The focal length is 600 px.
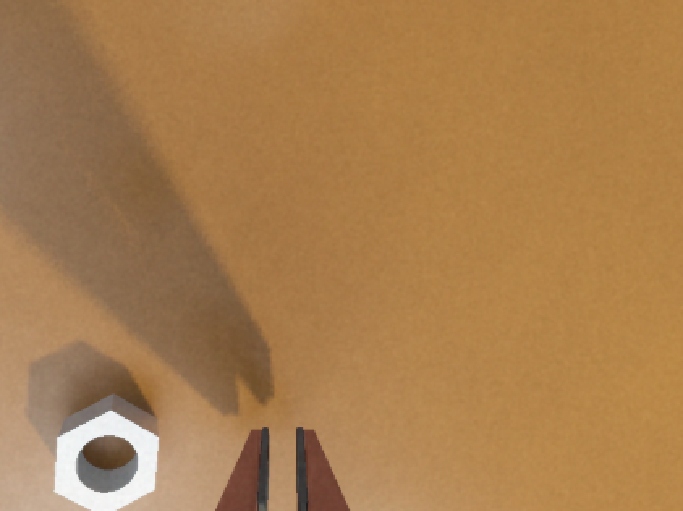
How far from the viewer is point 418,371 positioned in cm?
19.5

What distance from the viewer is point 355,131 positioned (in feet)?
0.59

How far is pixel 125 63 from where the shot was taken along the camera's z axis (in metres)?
0.16

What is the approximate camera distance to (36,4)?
0.490ft

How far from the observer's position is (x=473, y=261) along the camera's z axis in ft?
0.65

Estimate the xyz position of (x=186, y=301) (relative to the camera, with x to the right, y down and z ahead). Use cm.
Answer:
(-4.5, 1.3, 17.0)

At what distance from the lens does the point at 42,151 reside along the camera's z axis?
154mm

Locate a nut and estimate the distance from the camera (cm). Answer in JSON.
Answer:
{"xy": [97, 481], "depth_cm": 16.0}

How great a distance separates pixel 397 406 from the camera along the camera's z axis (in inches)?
7.65

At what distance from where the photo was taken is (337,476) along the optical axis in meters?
0.19
